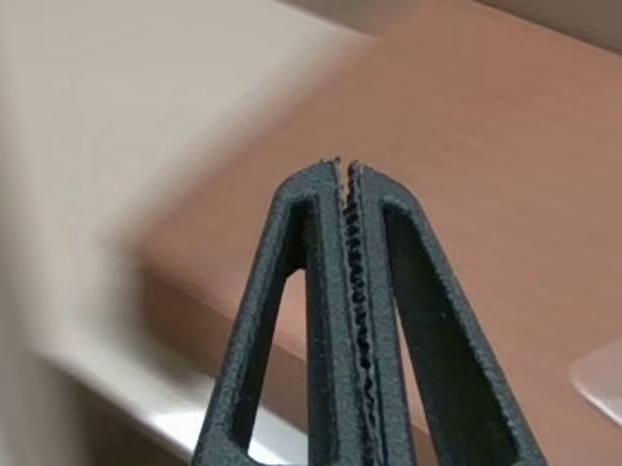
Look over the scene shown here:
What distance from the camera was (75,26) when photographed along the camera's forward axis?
1022 mm

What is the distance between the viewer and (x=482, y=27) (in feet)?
2.790

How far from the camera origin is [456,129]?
2.451 ft

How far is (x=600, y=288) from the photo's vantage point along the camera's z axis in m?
0.638

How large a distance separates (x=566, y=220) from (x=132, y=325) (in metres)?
0.335

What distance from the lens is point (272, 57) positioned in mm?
959

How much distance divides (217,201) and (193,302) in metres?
0.083

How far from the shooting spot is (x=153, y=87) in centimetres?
93.4

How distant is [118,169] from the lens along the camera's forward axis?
33.90 inches

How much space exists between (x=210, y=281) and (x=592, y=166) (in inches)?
12.34

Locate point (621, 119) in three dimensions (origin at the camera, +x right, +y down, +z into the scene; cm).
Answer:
(25.2, -9.3, 76.6)

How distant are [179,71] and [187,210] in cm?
31.4

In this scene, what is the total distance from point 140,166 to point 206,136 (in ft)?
0.228

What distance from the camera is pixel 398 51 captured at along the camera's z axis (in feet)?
2.693

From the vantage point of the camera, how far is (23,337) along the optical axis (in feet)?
1.703

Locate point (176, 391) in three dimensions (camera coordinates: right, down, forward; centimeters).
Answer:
(-10.0, 11.7, 67.2)

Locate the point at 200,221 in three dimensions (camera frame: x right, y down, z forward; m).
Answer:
(-0.081, -0.009, 0.666)
